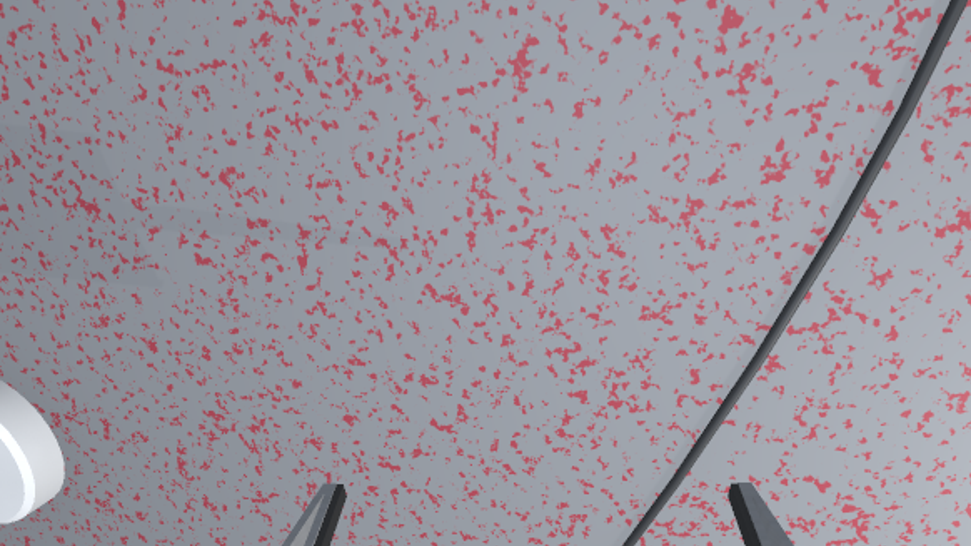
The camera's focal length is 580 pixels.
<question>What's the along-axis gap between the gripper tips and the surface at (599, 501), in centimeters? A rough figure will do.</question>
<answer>Around 9 cm to go.</answer>
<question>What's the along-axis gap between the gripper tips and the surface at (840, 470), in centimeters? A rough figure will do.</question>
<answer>Around 8 cm to go.</answer>
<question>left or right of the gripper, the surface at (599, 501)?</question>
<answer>I'd say right.</answer>
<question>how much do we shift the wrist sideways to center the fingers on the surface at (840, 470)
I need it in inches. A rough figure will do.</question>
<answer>About 5 in to the right.</answer>
